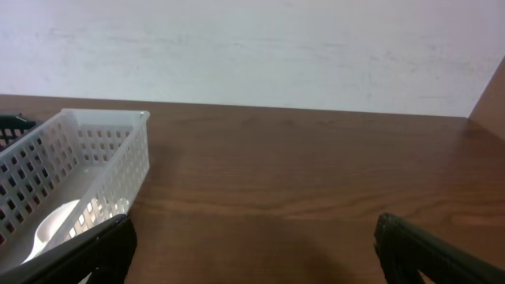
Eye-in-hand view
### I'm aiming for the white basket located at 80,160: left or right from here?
Left

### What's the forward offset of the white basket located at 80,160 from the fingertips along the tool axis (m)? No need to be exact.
0.26 m

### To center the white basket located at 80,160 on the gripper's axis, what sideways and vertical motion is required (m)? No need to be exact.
Left by 0.26 m; down by 0.11 m

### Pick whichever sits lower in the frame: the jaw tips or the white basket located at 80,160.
The jaw tips

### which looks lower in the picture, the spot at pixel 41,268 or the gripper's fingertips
The spot at pixel 41,268

